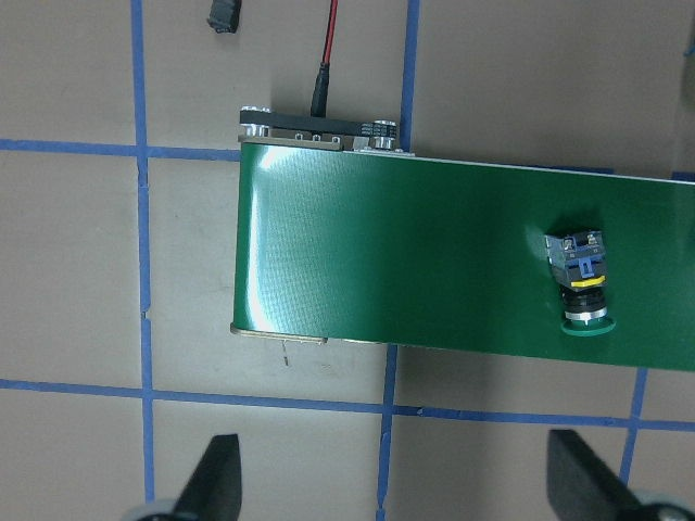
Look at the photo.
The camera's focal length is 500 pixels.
the spot at x=7, y=266 distance from viewpoint (cm) ... 48.6
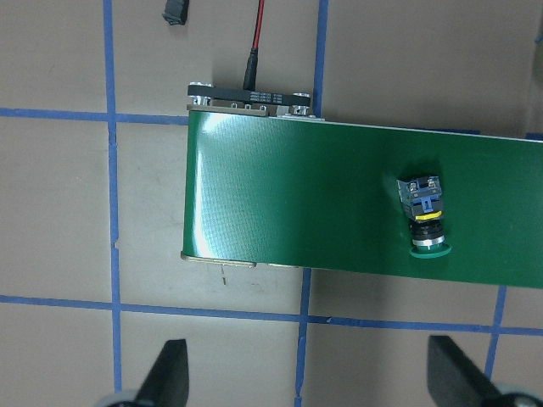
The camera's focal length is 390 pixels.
the spot at x=226, y=162 distance from viewpoint (cm) ... 39.5
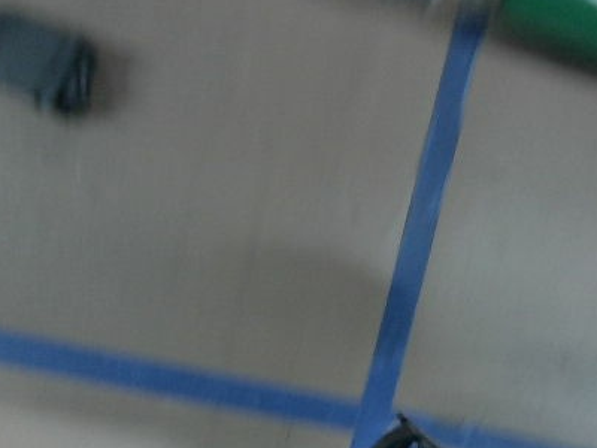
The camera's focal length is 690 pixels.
the spot at x=64, y=123 distance from viewpoint (cm) ... 21.0
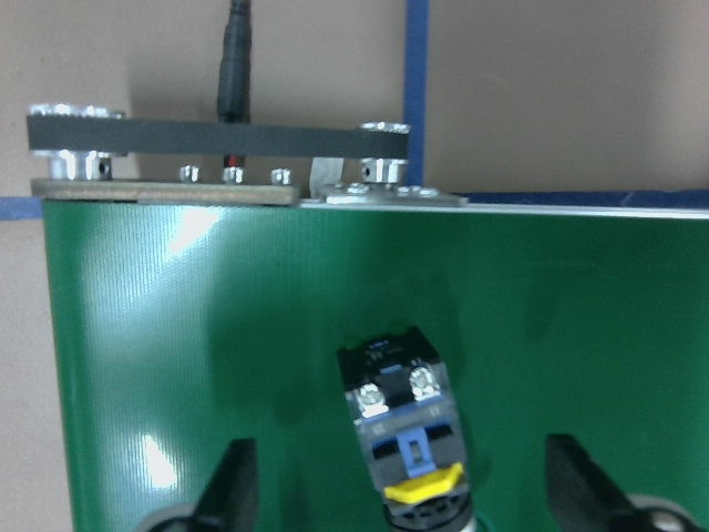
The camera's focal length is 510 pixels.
the spot at x=175, y=60 distance from viewpoint (cm) ... 21.4
